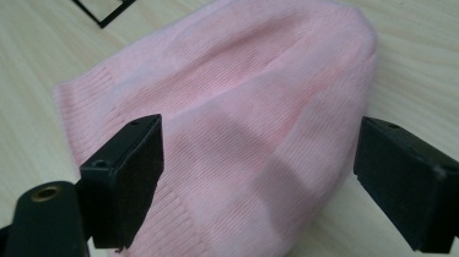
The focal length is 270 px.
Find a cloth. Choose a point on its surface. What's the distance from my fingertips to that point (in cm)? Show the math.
Where the fingertips would meet: pixel (253, 130), depth: about 11.2 cm
Cloth: pixel (252, 74), depth: about 19.7 cm
Ahead = object depth - fingertip depth = 19.7 - 11.2 = 8.5 cm
Right of the fingertips: about 0.6 cm
Down from the fingertips: about -3.5 cm
Total distance = sqrt(ahead^2 + right^2 + down^2) = sqrt(8.5^2 + 0.6^2 + (-3.5)^2) = 9.2 cm
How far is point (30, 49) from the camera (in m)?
0.266
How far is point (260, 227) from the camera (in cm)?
15.4
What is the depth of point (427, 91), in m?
0.171
